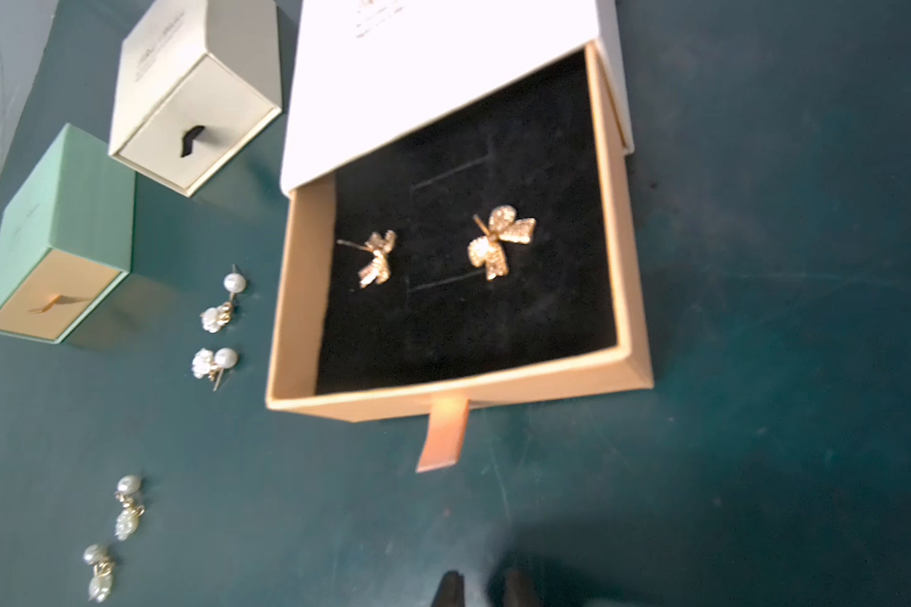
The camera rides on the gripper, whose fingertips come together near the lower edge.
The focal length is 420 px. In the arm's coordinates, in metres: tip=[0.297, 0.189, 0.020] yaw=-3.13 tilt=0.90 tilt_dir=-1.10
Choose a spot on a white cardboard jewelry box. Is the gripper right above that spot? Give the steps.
White cardboard jewelry box: pixel (435, 78)
Where the gripper would land: (490, 593)
Error right in the image ≈ 0.005 m (as if seen from straight overhead; perspective puts the point's pixel left of the landing spot)
Error up in the image ≈ 0.113 m
Image right, in the arm's axes = (cos(yaw), sin(yaw)) = (cos(-3.13), sin(-3.13)) = (-1.000, -0.012)
Image up, in the arm's axes = (-sin(yaw), cos(yaw)) = (0.012, -1.000)
Move = error right × image right + error up × image up = 0.005 × (-1.000, -0.012) + 0.113 × (0.012, -1.000) = (-0.004, -0.113) m
Target = tip + move = (0.297, 0.189) + (-0.004, -0.113) = (0.293, 0.076) m
Distance to move = √((-0.004)² + (-0.113)²) = 0.113 m
Lined up (within 0.02 m)? 0.113 ≥ 0.02, so no
